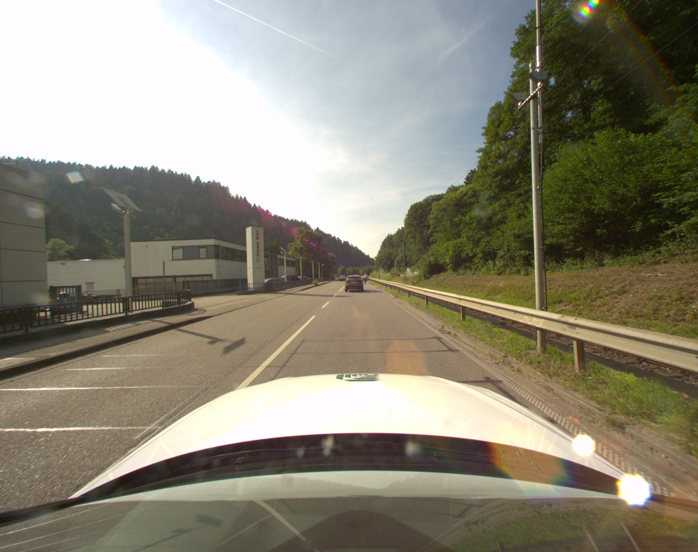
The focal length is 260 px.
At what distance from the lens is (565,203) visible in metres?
15.0

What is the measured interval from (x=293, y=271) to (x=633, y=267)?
204 feet

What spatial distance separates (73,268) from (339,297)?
33.3 metres

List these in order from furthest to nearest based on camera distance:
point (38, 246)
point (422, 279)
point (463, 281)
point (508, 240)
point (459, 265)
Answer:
point (422, 279) → point (459, 265) → point (463, 281) → point (508, 240) → point (38, 246)

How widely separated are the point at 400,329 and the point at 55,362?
7154mm

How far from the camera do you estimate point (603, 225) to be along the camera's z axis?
16.1 meters

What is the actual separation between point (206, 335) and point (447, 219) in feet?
144

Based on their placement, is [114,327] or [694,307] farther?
[694,307]

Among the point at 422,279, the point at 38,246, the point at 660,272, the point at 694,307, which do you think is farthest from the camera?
the point at 422,279

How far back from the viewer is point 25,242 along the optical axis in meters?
12.6

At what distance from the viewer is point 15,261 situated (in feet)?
40.0

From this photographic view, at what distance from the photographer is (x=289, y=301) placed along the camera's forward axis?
15.7 metres

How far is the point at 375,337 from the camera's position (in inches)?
250

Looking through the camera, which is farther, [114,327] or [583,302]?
[583,302]

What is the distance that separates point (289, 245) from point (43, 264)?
65.1 meters

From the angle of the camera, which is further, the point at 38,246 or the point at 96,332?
the point at 38,246

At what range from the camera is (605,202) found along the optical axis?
1340 cm

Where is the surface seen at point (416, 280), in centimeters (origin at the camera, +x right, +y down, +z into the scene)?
(1129, 102, 4708)

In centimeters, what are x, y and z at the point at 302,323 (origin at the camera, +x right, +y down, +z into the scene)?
(-163, 154, 833)

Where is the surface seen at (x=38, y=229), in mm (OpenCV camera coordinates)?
(-15883, -2250, 13162)

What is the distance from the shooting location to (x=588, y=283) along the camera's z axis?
13898 mm

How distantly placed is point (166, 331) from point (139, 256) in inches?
1164

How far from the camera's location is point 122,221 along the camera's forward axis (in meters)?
10.1
